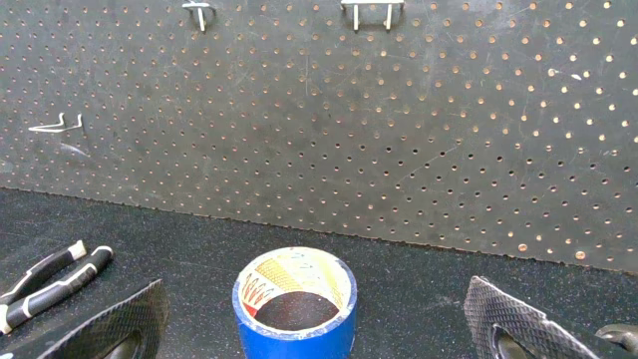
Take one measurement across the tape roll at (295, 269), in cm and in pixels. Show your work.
Actual size ≈ 8.4 cm
Edges: (233, 303), (355, 303)
Size in pixels = 355 - 233 = 122 px
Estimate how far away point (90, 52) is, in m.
0.37
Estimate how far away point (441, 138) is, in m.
0.31
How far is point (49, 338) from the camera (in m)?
0.07
